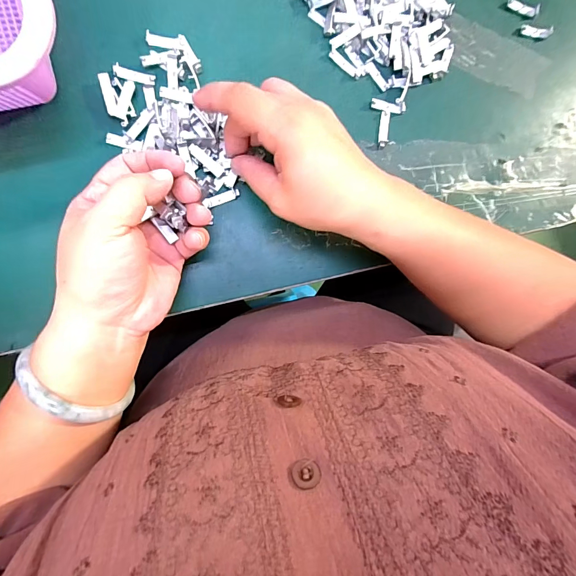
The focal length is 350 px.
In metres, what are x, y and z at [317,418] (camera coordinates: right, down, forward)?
(0.015, 0.066, 0.175)

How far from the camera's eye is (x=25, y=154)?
0.25 meters

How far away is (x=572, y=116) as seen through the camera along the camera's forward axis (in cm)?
31.1

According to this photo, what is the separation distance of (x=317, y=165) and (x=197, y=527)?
0.18 metres

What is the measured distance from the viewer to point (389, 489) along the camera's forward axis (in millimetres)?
149

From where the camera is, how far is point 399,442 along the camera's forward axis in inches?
6.39

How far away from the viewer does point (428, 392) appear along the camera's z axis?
0.18m

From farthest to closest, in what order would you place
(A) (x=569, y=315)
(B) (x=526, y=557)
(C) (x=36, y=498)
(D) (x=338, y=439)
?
1. (A) (x=569, y=315)
2. (C) (x=36, y=498)
3. (D) (x=338, y=439)
4. (B) (x=526, y=557)

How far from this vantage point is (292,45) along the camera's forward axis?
275 millimetres

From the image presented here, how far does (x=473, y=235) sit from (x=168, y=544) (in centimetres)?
23.5

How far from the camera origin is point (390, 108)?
0.28 m

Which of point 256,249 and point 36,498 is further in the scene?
point 256,249

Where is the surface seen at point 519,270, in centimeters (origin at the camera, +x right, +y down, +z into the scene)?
(15.4, -1.1, 23.1)

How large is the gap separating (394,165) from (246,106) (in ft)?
0.47

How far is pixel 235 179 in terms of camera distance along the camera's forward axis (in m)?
0.26

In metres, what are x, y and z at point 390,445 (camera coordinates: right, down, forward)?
(0.048, 0.073, 0.162)

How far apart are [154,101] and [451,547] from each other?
31.1 centimetres

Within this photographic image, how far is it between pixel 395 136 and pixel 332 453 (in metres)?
0.25

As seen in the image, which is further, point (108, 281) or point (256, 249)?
point (256, 249)

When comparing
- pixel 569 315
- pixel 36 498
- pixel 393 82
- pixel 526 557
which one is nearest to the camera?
pixel 526 557

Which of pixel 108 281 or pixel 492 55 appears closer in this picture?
pixel 108 281

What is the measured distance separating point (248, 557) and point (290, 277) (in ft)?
0.59

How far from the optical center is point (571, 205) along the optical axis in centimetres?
31.4
